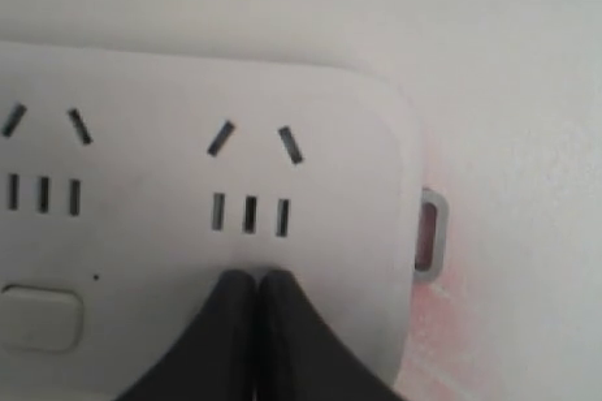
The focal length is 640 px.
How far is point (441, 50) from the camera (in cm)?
13.6
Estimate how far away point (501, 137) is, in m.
0.138
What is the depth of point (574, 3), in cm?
13.3
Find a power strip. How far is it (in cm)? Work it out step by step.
Pixel: (46, 205)
Opposite edges: (105, 390), (132, 54)
Size in pixels = √((132 − 105)² + (390 − 54)²) = 337 px
Physical size ≈ 6.9 cm
Depth = focal length × physical size / size in pixels = 640 × 6.9 / 337 = 13.1 cm
